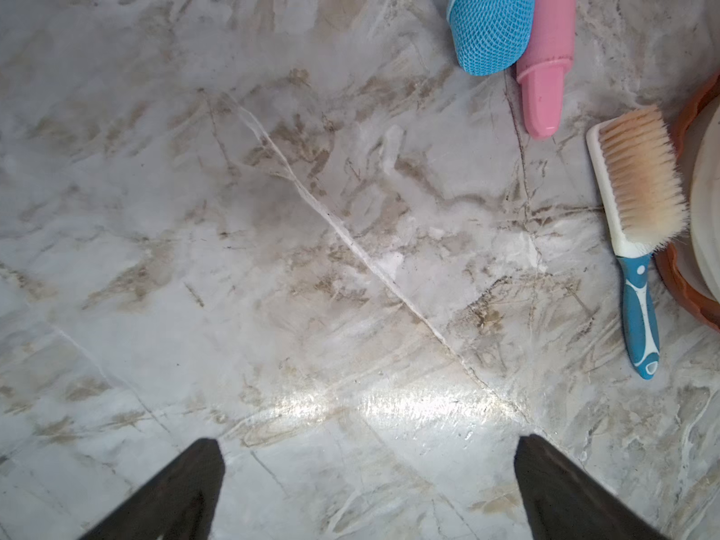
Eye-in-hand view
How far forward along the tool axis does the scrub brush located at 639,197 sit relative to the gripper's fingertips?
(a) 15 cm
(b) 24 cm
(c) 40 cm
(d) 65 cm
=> a
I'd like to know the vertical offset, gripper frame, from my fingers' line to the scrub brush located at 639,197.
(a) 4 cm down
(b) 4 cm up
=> b
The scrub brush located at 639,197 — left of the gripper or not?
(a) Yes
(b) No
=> b
